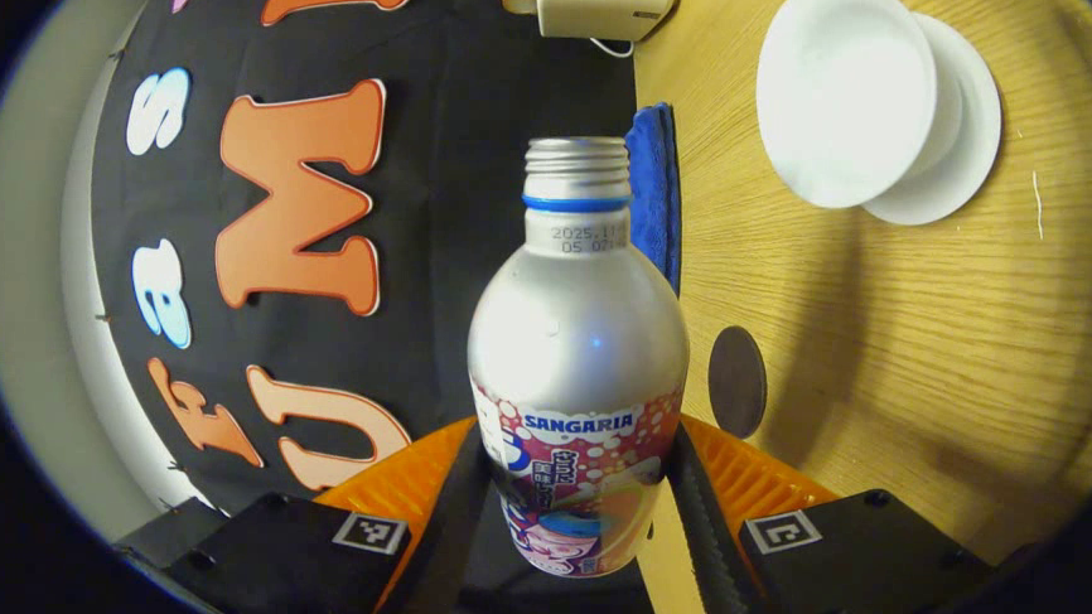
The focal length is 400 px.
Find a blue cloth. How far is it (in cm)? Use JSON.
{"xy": [651, 139], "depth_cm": 41.4}
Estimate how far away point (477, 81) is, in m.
0.529
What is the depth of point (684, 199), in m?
0.385
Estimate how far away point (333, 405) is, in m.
0.512
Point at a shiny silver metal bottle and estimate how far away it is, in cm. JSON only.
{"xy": [578, 337], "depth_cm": 9.0}
